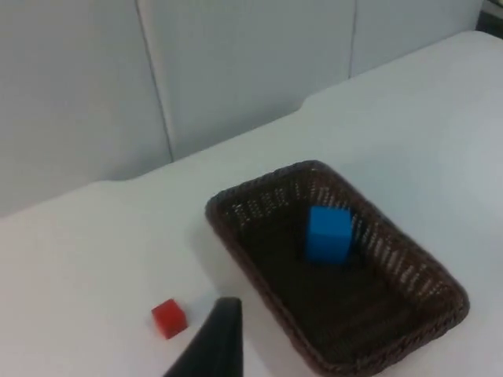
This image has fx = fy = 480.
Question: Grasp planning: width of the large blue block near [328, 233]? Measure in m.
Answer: about 0.055 m

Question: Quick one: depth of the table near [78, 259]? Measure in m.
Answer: about 0.652 m

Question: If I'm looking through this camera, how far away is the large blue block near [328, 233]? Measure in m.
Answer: about 0.582 m

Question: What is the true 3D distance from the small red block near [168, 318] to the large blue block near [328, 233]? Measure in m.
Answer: about 0.211 m

